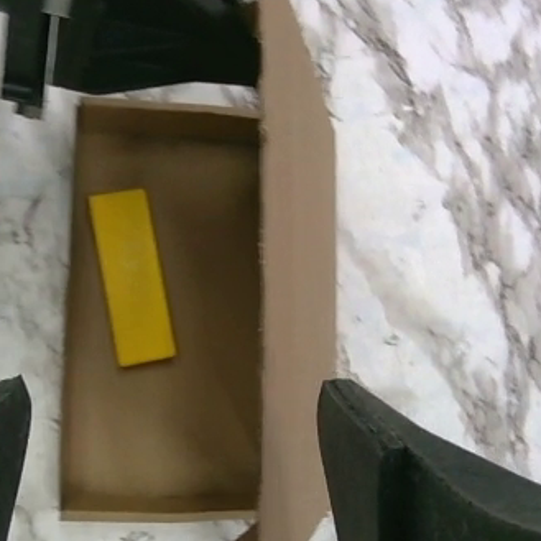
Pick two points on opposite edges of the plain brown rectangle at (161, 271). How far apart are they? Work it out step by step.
True size ≈ 21.4 cm
Endpoints: (161, 106), (161, 520)
Size in pixels = 520 − 106 = 414 px
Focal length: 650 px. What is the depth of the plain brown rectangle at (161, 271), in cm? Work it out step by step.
Depth = focal length × true size / size in pixels = 650 × 21.4 / 414 = 33.6 cm
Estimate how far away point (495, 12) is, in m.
0.40
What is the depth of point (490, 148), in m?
0.39
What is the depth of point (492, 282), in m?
0.39
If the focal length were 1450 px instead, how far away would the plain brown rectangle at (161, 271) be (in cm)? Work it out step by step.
Depth = focal length × true size / size in pixels = 1450 × 21.4 / 414 = 75.0 cm
